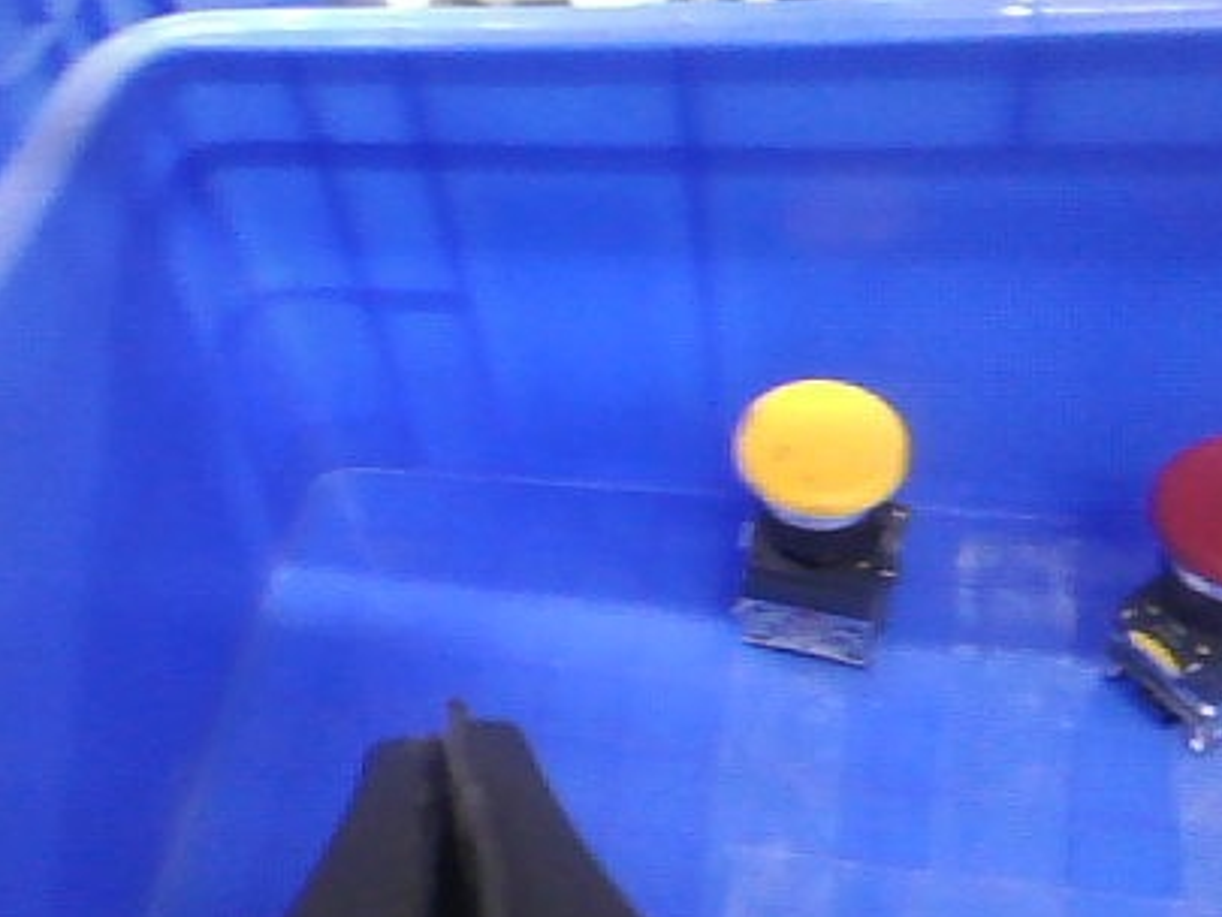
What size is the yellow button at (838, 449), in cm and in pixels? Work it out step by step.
Actual size: about 3.7 cm
Endpoints: (734, 449), (906, 449)
Size in the image = 906 - 734 = 172 px
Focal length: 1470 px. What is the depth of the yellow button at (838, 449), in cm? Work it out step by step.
Distance from the camera = focal length * actual size / size in the image = 1470 * 3.7 / 172 = 31.6 cm
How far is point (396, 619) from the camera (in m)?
0.41
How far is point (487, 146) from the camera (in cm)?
33.6
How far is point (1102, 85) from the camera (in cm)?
28.7
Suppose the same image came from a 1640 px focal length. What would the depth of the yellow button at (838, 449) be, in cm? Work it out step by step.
Distance from the camera = focal length * actual size / size in the image = 1640 * 3.7 / 172 = 35.3 cm
